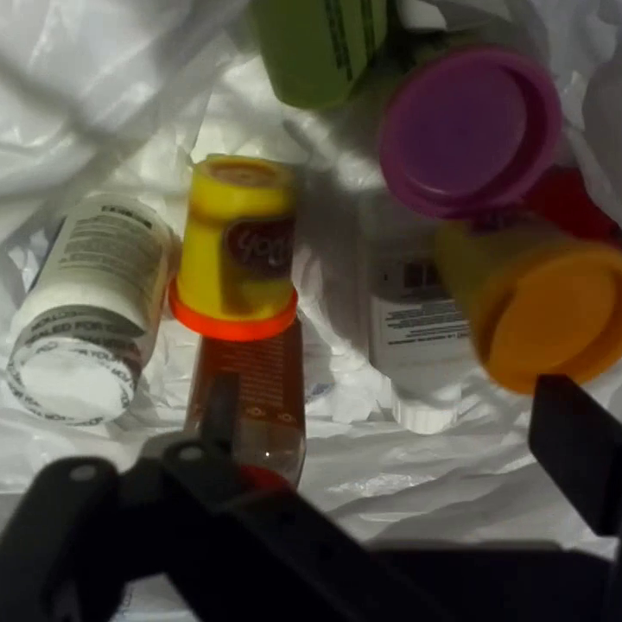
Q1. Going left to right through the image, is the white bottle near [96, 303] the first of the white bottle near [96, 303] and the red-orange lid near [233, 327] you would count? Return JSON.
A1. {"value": "yes"}

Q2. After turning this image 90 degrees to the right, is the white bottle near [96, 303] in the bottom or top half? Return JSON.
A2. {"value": "top"}

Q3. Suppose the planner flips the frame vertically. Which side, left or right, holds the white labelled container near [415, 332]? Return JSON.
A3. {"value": "right"}

